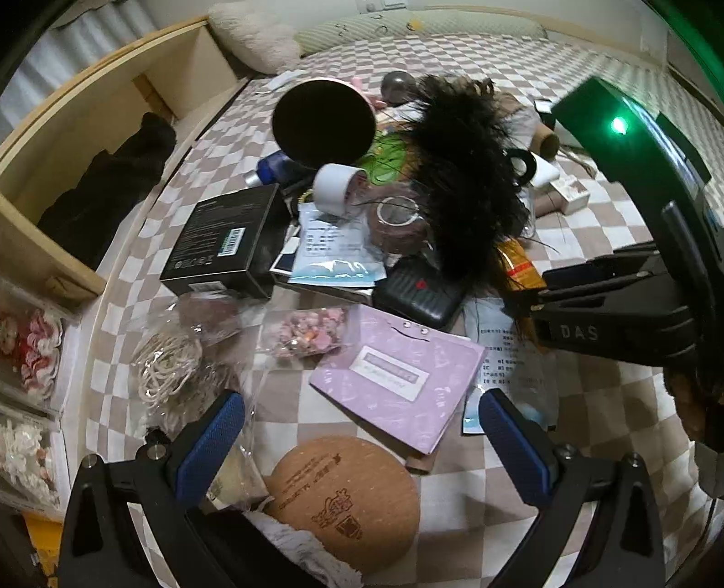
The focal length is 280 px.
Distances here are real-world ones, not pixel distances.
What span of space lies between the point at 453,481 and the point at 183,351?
0.658 ft

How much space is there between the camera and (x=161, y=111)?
566 mm

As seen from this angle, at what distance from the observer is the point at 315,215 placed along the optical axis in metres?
0.230

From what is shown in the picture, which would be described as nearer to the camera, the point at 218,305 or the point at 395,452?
the point at 395,452

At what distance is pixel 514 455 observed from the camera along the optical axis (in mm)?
74

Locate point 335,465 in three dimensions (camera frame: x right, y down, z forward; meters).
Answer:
(-0.016, 0.101, 0.143)

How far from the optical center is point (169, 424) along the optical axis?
0.153 meters

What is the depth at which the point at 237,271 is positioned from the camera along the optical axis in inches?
7.45

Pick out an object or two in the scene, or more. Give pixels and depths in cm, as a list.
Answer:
- black case [421,290]: 18.6 cm
- lilac pouch [399,372]: 15.6 cm
- black box [225,240]: 20.8 cm

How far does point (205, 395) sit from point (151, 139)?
1.685 feet

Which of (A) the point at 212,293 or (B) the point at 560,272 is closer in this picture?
(B) the point at 560,272

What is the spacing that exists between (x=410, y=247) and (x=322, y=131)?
0.136 m

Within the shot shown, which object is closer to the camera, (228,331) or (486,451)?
(486,451)

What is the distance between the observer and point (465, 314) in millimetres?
189

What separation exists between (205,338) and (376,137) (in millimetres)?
238

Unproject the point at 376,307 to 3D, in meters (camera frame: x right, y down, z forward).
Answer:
(0.010, 0.009, 0.198)

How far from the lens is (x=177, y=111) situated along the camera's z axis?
0.606m

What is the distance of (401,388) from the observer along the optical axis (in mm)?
149
